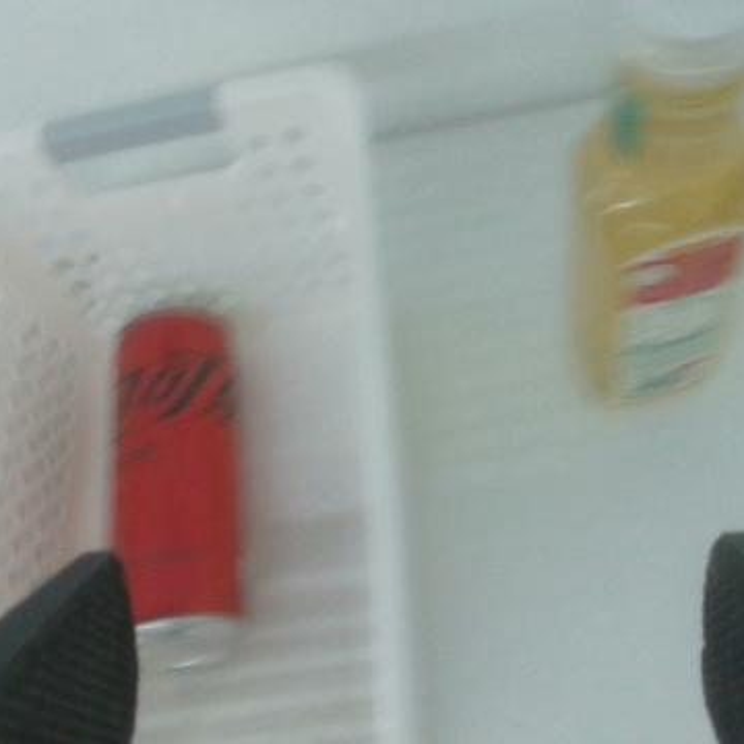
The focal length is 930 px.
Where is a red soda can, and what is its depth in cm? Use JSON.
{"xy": [174, 503], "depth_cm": 36.6}
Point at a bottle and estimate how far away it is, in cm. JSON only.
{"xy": [670, 156], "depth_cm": 28.9}
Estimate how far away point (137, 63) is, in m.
0.452
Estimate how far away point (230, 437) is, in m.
0.396
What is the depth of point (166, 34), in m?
0.440
